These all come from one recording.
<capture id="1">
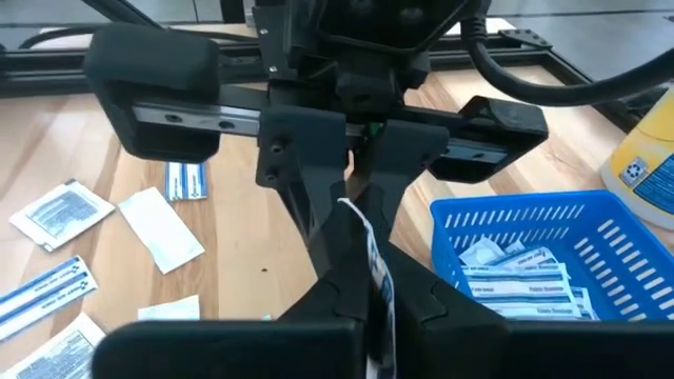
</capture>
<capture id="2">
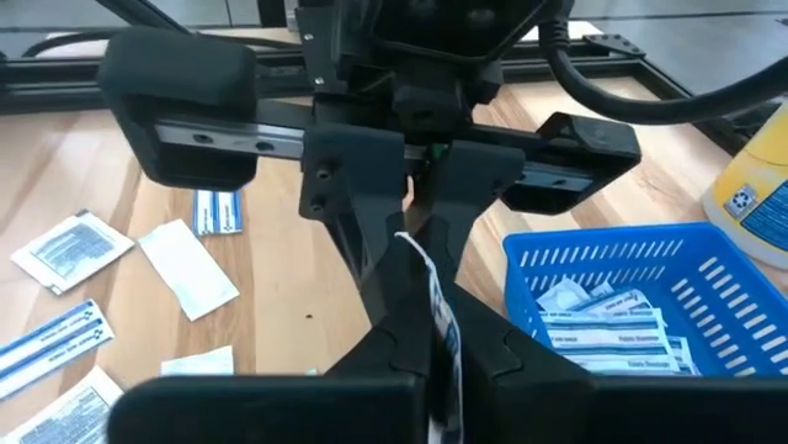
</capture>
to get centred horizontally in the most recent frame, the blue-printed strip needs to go right.
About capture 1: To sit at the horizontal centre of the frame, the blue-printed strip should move right.
